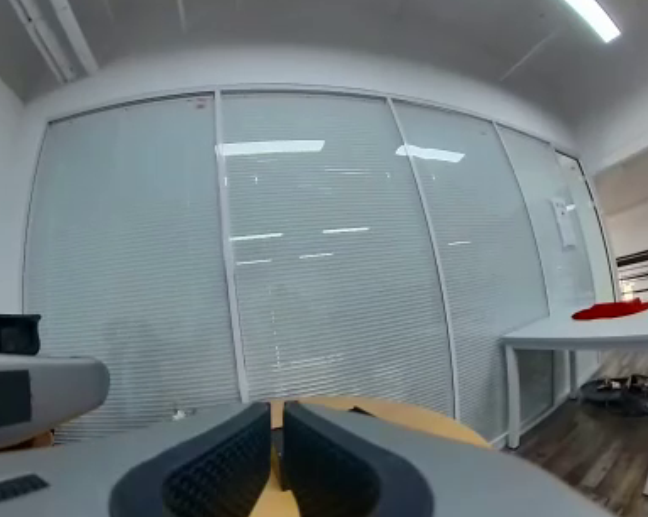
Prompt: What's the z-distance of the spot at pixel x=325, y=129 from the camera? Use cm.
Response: Around 136.7 centimeters.

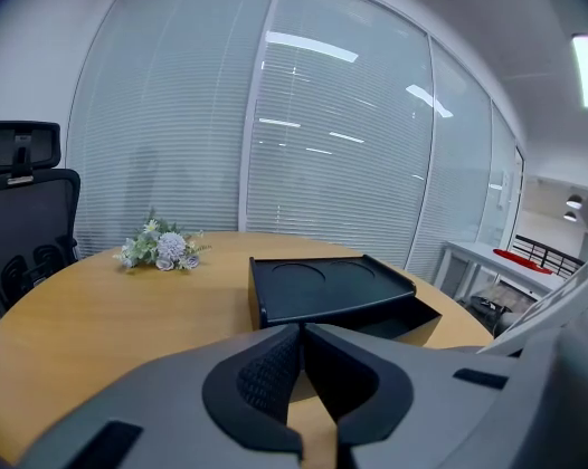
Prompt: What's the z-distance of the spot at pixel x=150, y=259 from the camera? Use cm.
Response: Around 30.1 centimeters.

